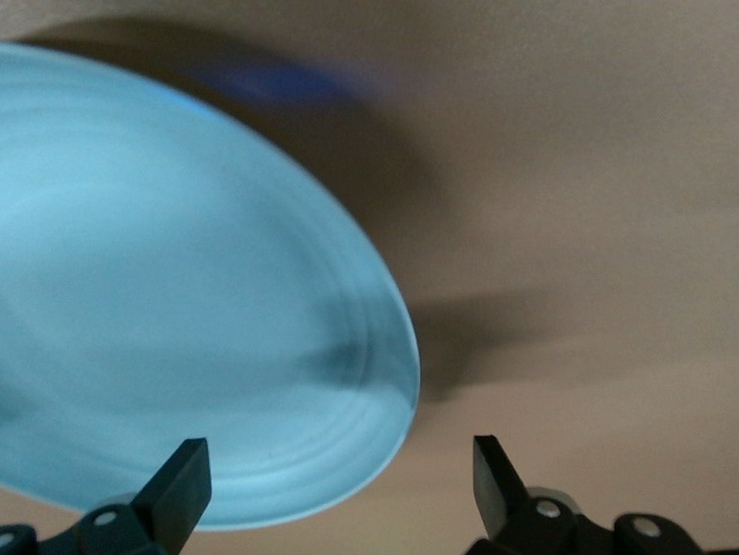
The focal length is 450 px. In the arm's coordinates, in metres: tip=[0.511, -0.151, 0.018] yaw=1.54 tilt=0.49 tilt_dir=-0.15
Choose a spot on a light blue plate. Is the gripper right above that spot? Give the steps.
Light blue plate: at (193, 294)
Going straight down, the gripper lands at: (347, 405)
Offset right in the picture ≈ -0.054 m
Offset up in the picture ≈ 0.048 m
Picture right, in the arm's axes = (cos(yaw), sin(yaw)) = (cos(1.54), sin(1.54)) = (0.031, 1.000)
Picture up, in the arm's axes = (-sin(yaw), cos(yaw)) = (-1.000, 0.031)
Move = offset right × picture right + offset up × picture up = -0.054 × (0.031, 1.000) + 0.048 × (-1.000, 0.031) = (-0.050, -0.053) m
Target = tip + move = (0.511, -0.151) + (-0.050, -0.053) = (0.461, -0.204) m
Distance to move = √((-0.050)² + (-0.053)²) = 0.073 m
Lined up (within 0.02 m)? 0.073 ≥ 0.02, so no
